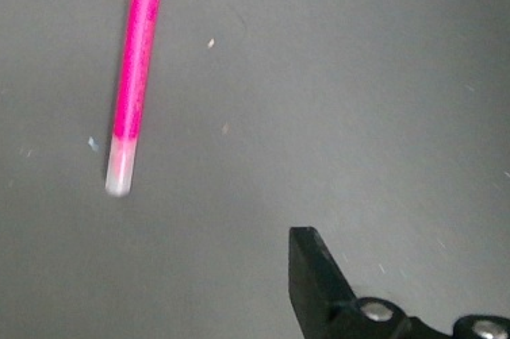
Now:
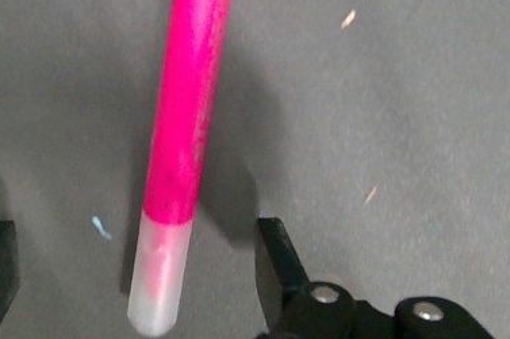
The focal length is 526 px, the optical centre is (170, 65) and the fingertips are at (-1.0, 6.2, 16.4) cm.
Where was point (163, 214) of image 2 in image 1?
[122, 134]
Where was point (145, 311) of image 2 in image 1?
[114, 183]
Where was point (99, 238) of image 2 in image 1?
[91, 150]
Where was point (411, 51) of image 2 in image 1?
[242, 59]
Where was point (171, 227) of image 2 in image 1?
[125, 140]
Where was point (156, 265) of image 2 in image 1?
[118, 160]
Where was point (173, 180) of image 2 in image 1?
[126, 118]
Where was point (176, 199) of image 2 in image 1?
[127, 126]
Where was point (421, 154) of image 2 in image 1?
[250, 108]
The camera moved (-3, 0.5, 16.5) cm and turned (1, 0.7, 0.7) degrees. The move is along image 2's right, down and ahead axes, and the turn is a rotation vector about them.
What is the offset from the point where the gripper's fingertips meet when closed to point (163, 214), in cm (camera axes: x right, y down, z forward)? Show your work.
Match in image 1: (122, 134)
Lens distortion: small
With the camera's turn undone = (122, 134) rotated by (-1, -0.7, -0.7) degrees = (116, 144)
Disparity in y = 144 − 214 = -70 px
Pixels from centre = 144 − 65 = 79 px
Depth = (focal length × move down − pixels from centre × move ahead) / disparity = (526 × 0.5 − 79 × 16.5) / (-70) = (263 − 1303.5) / (-70) = -1040.5 / (-70) = 14.9 cm
Right of the camera = (x − centre x) × depth / focal length = (163 − 170) × 14.9 / 526 = -0.2 cm
Down from the camera = (y − centre y) × depth / focal length = (214 − 65) × 14.9 / 526 = 4.2 cm
Offset = (right, down, depth) − fingertips = (-0.2, 4.2, 14.9) − (-1.0, 6.2, 16.4) = (0.8, -2.0, -1.5) cm
If I closed now, would that point be between the fingertips? no
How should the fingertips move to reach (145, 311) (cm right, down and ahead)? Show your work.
Match in image 1: (114, 183)
Lens distortion: small
With the camera's turn undone = (114, 183) rotated by (-1, -0.7, -0.7) degrees = (109, 194)
Disparity in y = 194 − 311 = -117 px
Pixels from centre = 194 − 65 = 129 px
Depth = (focal length × move down − pixels from centre × move ahead) / disparity = (526 × 0.5 − 129 × 16.5) / (-117) = (263 − 2128.5) / (-117) = -1865.5 / (-117) = 15.9 cm
Right of the camera = (x − centre x) × depth / focal length = (145 − 170) × 15.9 / 526 = -0.8 cm
Down from the camera = (y − centre y) × depth / focal length = (311 − 65) × 15.9 / 526 = 7.4 cm
Offset = (right, down, depth) − fingertips = (-0.8, 7.4, 15.9) − (-1.0, 6.2, 16.4) = (0.2, 1.2, -0.5) cm
If I closed now, would that point be between the fingertips? maybe
